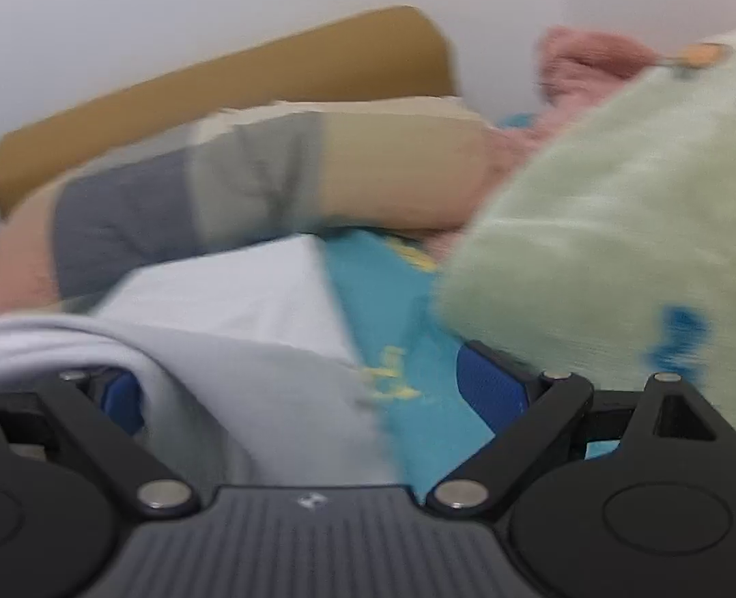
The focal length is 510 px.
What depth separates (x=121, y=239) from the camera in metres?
0.460

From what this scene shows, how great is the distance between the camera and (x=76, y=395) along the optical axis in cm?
7.8

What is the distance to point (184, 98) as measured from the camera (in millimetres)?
709

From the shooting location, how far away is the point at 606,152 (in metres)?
0.274

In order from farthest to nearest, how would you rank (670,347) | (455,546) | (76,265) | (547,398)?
(76,265) > (670,347) > (547,398) > (455,546)

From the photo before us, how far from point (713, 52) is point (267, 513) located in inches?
14.96

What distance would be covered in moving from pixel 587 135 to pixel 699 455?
10.81 inches

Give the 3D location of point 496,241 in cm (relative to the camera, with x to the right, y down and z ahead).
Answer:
(7.7, -3.3, 30.0)

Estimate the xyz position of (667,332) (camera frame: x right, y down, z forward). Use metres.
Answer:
(0.151, 0.021, 0.224)

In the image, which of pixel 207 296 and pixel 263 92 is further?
pixel 263 92

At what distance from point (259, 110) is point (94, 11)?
47.9cm

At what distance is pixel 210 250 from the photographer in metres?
0.474

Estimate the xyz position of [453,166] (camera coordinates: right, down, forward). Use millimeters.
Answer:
(89, -133, 505)

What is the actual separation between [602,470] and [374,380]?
0.891ft

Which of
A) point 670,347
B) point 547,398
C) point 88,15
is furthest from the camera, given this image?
point 88,15

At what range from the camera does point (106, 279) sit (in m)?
0.452

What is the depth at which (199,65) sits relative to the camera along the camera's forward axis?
2.409ft

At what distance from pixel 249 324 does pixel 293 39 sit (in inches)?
25.06

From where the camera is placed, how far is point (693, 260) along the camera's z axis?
216 mm

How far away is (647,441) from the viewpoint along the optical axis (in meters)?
0.070

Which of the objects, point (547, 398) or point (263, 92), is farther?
point (263, 92)

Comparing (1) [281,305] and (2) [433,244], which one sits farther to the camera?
(2) [433,244]

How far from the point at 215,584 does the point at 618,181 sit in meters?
0.280
